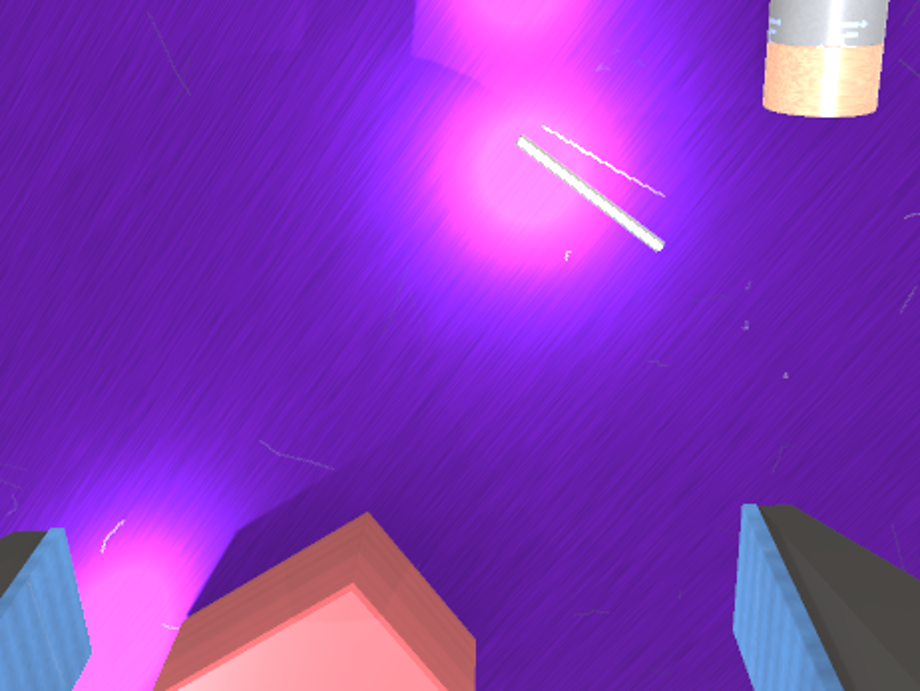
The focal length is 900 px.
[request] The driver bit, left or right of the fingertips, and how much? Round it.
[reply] right: 4 cm
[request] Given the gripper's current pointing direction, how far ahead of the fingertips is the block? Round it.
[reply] 11 cm
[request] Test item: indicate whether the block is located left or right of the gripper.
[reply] left
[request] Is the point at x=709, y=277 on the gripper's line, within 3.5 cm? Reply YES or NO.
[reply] NO
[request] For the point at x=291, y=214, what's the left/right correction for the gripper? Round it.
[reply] left: 4 cm
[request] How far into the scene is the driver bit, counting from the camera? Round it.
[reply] 23 cm
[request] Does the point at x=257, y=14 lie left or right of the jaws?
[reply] left
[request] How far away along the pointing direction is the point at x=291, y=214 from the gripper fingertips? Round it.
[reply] 15 cm
